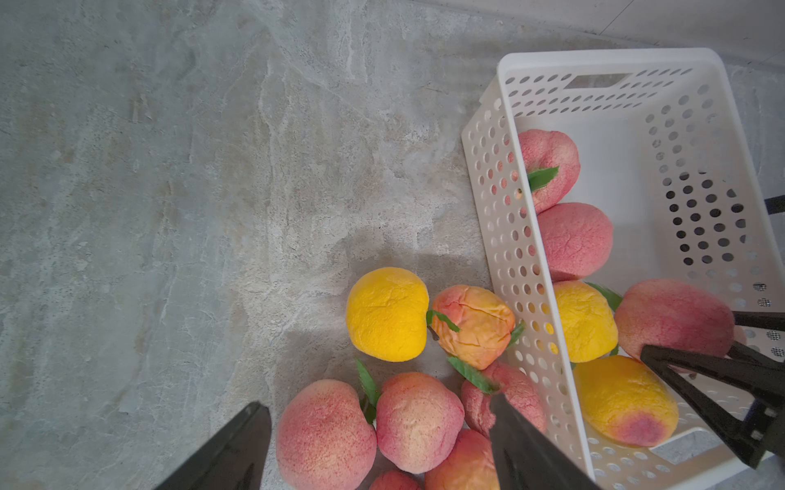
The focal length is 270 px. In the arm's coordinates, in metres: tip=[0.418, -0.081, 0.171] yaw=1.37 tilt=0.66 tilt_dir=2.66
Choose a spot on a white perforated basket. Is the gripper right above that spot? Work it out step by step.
White perforated basket: at (595, 57)
Spot straight below the gripper: (346, 343)
Error right in the image ~ 0.194 m
Error up in the image ~ 0.223 m
Image right, in the arm's axes = (cos(yaw), sin(yaw)) = (cos(1.37), sin(1.37)) = (0.199, 0.980)
Image up, in the arm's axes = (-sin(yaw), cos(yaw)) = (-0.980, 0.199)
Move = error right * image right + error up * image up = 0.194 * (0.199, 0.980) + 0.223 * (-0.980, 0.199) = (-0.180, 0.234) m
Goal = tip + move = (0.418, -0.081) + (-0.180, 0.234) = (0.238, 0.153) m
Distance to move = sqrt((-0.180)**2 + 0.234**2) = 0.295 m
Lined up (within 0.02 m)? 0.295 >= 0.02, so no
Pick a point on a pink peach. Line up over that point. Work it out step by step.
Pink peach: at (670, 317)
Spot straight below the gripper: (346, 343)
Error right in the image ~ 0.262 m
Error up in the image ~ 0.022 m
Image right, in the arm's axes = (cos(yaw), sin(yaw)) = (cos(1.37), sin(1.37)) = (0.199, 0.980)
Image up, in the arm's axes = (-sin(yaw), cos(yaw)) = (-0.980, 0.199)
Move = error right * image right + error up * image up = 0.262 * (0.199, 0.980) + 0.022 * (-0.980, 0.199) = (0.031, 0.261) m
Goal = tip + move = (0.418, -0.081) + (0.031, 0.261) = (0.449, 0.180) m
Distance to move = sqrt(0.031**2 + 0.261**2) = 0.263 m
Lined up before moving (within 0.02 m)? 0.263 >= 0.02, so no
